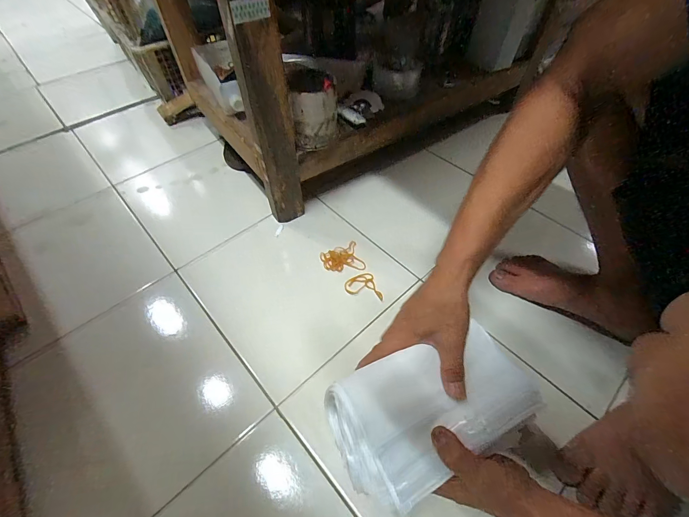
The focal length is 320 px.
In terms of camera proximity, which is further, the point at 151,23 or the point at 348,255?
the point at 151,23

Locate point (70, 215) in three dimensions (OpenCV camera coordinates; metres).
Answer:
(-0.549, -0.087, 0.643)

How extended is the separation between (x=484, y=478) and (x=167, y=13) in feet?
3.083

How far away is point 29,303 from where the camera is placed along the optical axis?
533 millimetres

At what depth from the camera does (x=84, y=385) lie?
1.510 feet

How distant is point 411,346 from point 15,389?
535 millimetres

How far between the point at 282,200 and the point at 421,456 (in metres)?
0.443

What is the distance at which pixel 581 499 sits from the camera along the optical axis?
14.10 inches

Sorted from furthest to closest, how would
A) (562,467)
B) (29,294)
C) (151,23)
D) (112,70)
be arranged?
(112,70), (151,23), (29,294), (562,467)

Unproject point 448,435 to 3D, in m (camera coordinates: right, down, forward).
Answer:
(0.097, 0.165, 0.298)

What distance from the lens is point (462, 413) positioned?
12.38 inches

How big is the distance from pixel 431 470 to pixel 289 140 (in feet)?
1.528

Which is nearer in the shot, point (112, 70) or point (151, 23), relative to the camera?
point (151, 23)

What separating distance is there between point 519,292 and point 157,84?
0.977 meters

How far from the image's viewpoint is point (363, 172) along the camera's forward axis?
2.442ft

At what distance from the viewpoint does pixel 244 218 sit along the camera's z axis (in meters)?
0.768

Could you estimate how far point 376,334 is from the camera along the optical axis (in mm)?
496

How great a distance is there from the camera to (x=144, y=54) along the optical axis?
2.492 feet

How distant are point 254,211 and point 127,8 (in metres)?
0.870

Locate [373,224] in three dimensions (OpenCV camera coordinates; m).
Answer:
(0.057, -0.067, 0.628)

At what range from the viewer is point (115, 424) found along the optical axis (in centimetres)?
43.7

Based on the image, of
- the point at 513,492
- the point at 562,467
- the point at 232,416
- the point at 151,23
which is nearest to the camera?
the point at 513,492

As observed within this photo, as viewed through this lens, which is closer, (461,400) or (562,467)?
(461,400)
